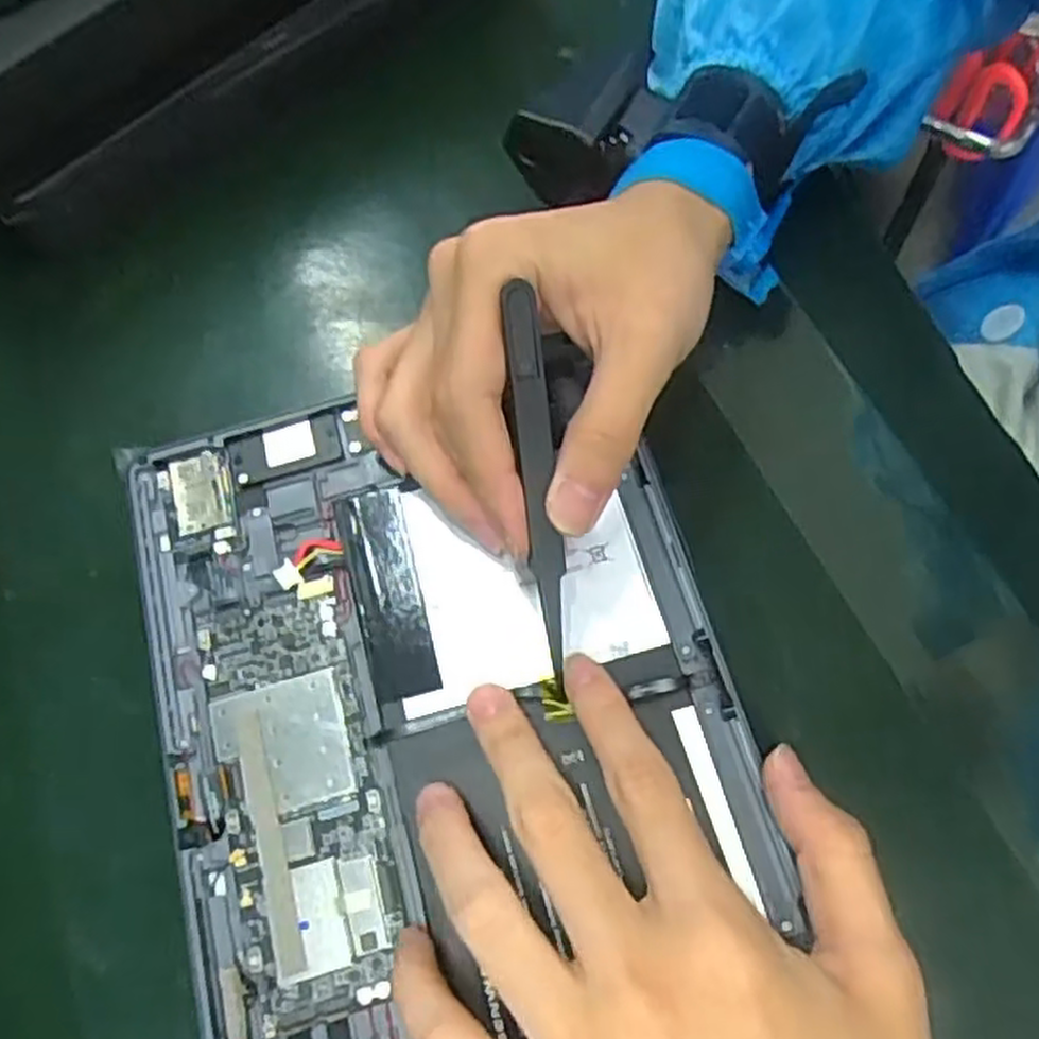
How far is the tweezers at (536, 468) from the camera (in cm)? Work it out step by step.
Edge pixels: (514, 279), (560, 706)
Real span across the line of sight ≈ 12.2 cm
Apparent span = sqrt((560 - 514)^2 + (706 - 279)^2) = 429 px
Focal length ≈ 850 px
Distance = focal length * real span / apparent span = 850 * 12.2 / 429 = 24.2 cm
